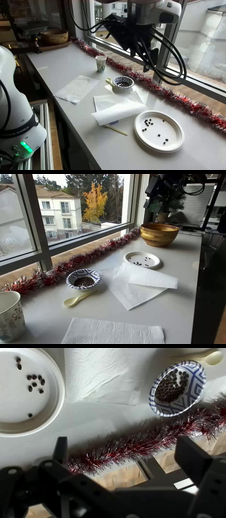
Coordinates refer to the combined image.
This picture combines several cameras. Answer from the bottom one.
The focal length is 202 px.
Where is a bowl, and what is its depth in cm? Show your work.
Pixel: (197, 378)
Edge pixels: (151, 409), (203, 368)
Span in the image = √((203 − 151)² + (409 − 368)²) = 66 px
True span ≈ 15.0 cm
Distance from the camera = focal length × true span ÷ span in the image = 202 × 15.0 ÷ 66 = 45.9 cm
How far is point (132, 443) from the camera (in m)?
0.581
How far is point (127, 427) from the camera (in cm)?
56.9
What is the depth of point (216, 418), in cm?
57.3
